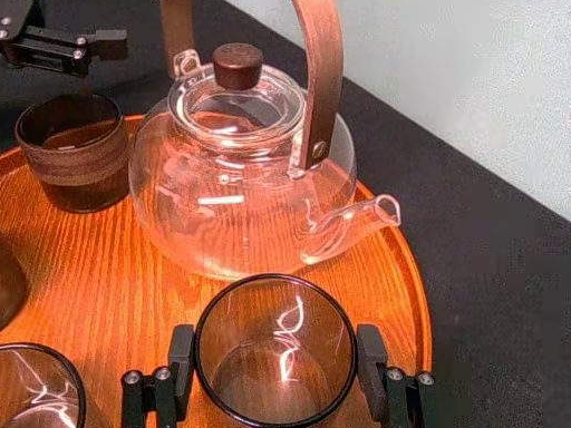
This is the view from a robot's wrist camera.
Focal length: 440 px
How far is pixel 228,263 located from pixel 5,420?
(1) 7.5 centimeters
(2) 13.3 centimeters

2

Pixel 127,79 or pixel 44,331: which one is nearer the camera?
(1) pixel 127,79
(2) pixel 44,331

2

Camera distance of pixel 106,394?
(1) 39.9 centimeters
(2) 22.0 centimeters

2

What's the z-distance of pixel 329,33 from the camera?
(1) 38.5 centimeters
(2) 12.2 centimeters
(3) 26.3 centimeters
(4) 17.9 centimeters

4

So is pixel 5,420 further from the camera than 30 centimeters, would you say?
(1) Yes
(2) No

2

